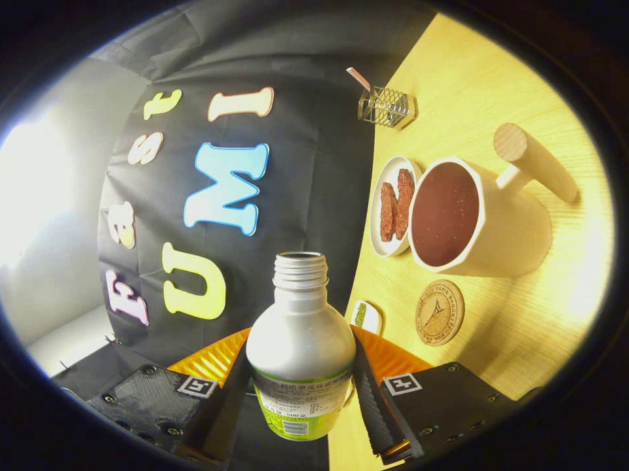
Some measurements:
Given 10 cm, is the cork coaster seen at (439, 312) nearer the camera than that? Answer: no
